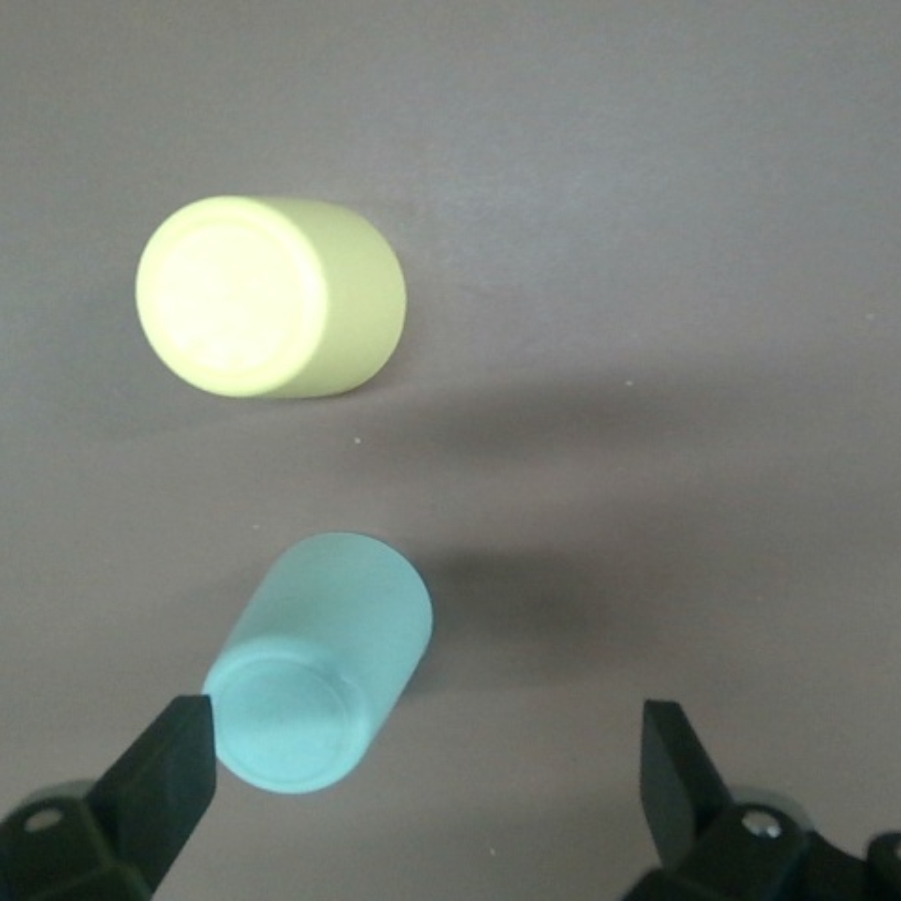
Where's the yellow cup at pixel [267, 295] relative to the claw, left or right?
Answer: Left
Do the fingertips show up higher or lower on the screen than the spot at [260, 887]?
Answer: Higher
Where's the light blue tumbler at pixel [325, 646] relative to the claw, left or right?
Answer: Left
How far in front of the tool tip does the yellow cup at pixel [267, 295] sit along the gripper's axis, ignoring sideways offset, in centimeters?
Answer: Roughly 5.3 centimeters
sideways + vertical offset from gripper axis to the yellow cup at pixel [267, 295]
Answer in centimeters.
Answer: 5.0 centimeters left, 9.9 centimeters up
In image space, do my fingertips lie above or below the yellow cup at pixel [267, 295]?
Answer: Below
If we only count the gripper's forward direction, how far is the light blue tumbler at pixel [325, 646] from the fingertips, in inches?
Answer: Roughly 2.3 inches
